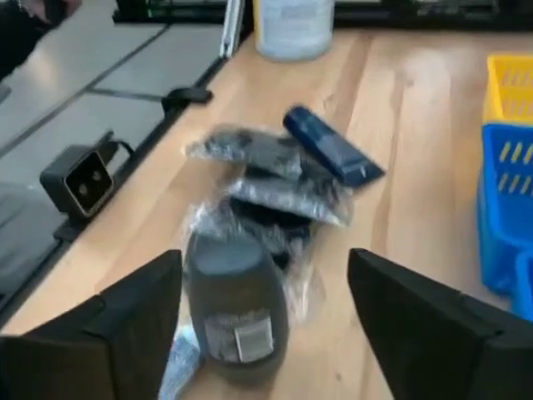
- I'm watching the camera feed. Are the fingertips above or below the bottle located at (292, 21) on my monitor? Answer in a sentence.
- In the picture, the fingertips are below the bottle located at (292, 21).
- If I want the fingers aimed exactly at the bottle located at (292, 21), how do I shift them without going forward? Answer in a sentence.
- Go 68 mm right and 110 mm up.
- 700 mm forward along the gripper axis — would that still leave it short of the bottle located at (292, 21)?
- nope
